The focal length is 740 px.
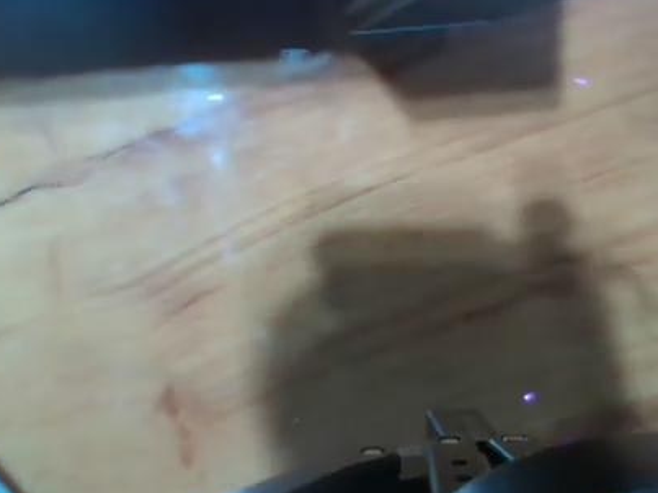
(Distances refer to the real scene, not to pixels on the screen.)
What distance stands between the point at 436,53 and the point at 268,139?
10.6 cm

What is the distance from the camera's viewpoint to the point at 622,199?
446 millimetres

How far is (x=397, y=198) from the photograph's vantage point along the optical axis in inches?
16.87

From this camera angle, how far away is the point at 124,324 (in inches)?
16.59

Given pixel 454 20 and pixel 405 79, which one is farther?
pixel 405 79

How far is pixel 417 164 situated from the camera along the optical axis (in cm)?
42.6

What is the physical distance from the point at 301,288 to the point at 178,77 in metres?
0.136

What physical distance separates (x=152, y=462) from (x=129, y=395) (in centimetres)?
4.4

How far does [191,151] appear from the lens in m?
0.409

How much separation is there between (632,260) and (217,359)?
0.849 feet

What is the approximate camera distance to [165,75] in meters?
0.401

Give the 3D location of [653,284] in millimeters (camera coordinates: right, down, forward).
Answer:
(201, 24, 459)

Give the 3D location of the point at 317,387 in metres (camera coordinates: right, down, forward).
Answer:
(-0.007, 0.085, 0.443)

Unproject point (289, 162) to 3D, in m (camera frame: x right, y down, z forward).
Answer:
(-0.022, -0.048, 0.417)

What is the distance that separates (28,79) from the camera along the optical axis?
1.289 ft

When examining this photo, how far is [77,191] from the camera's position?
0.406m

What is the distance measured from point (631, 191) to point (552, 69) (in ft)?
0.292

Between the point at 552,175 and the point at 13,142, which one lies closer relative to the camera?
the point at 13,142

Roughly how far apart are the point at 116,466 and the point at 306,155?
21.4 cm

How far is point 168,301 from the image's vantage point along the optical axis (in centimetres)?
42.2
